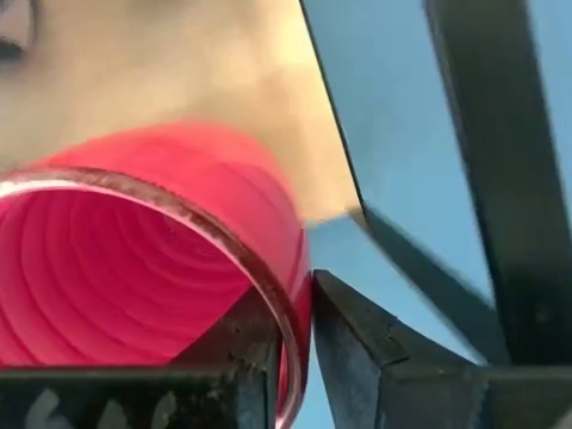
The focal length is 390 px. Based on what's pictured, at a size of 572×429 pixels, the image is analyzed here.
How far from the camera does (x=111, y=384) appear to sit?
0.034m

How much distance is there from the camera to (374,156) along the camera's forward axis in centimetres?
22.1

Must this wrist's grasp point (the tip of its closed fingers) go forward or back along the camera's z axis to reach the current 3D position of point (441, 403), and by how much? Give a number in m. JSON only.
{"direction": "back", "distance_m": 0.063}

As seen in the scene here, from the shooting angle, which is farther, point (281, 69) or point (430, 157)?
point (430, 157)

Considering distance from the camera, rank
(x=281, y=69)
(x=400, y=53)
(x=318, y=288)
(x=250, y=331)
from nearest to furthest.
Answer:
(x=250, y=331), (x=318, y=288), (x=281, y=69), (x=400, y=53)

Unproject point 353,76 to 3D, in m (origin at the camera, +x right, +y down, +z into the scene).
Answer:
(0.036, -0.074, 0.211)

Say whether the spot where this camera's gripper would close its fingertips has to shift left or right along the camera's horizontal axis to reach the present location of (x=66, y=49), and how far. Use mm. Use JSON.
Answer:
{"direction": "left", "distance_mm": 100}

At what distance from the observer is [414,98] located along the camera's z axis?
21.4 cm

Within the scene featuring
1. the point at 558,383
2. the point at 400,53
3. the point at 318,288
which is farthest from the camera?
the point at 400,53

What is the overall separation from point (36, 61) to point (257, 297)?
158 mm

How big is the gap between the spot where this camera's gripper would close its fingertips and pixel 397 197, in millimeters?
135

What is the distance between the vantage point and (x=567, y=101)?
0.705 ft

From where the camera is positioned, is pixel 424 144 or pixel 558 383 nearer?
pixel 558 383

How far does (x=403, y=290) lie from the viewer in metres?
0.239

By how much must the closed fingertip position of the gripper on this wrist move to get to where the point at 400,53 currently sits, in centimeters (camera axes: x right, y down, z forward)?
(5.7, -10.6, 9.8)

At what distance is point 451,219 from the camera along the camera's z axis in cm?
23.0

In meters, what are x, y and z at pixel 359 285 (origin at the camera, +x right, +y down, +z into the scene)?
(0.044, 0.043, 0.238)

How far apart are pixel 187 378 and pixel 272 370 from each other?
38 millimetres

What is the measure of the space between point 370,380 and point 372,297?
0.590 feet

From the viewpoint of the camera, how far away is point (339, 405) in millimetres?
84

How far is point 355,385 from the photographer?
7.3 centimetres

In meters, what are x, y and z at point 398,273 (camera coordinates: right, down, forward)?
(0.067, 0.036, 0.237)

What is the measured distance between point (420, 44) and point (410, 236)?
0.105m

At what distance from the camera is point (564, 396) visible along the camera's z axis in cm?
3.7

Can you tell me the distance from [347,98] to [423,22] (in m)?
0.053

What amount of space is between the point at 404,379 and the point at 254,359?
22mm
